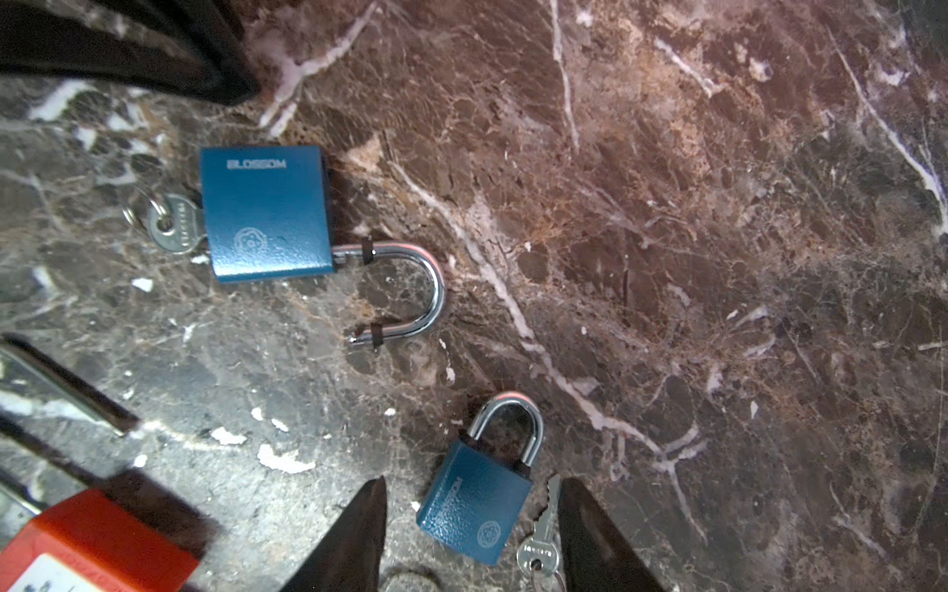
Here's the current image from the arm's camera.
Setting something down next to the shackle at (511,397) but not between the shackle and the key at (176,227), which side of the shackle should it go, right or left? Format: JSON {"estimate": "right"}
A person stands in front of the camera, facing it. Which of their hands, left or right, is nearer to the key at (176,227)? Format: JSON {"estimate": "right"}
